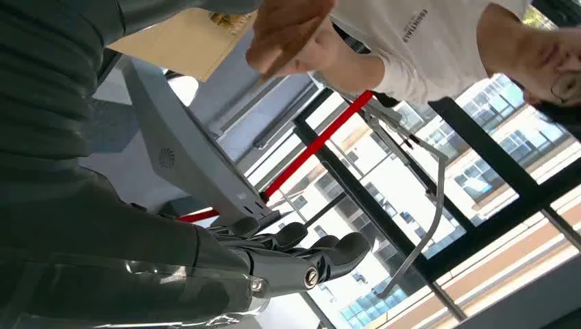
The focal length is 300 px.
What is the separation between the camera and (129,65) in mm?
1237

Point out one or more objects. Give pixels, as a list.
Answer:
- card [181,41]

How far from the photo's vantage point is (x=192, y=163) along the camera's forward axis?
3.941 feet

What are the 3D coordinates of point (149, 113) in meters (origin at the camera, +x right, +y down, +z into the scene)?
(-0.595, -0.235, 1.247)

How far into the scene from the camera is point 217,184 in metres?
1.186

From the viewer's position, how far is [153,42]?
44.2 centimetres

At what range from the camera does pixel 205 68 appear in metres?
0.567

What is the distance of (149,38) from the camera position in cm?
43.1

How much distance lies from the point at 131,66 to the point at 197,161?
501 mm

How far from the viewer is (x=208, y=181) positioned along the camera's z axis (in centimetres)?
118.8

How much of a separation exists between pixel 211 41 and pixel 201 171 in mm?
743

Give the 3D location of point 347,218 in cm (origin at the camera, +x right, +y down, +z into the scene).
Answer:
(66.3, 56.8, 337.8)

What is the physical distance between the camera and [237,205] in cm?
116.2
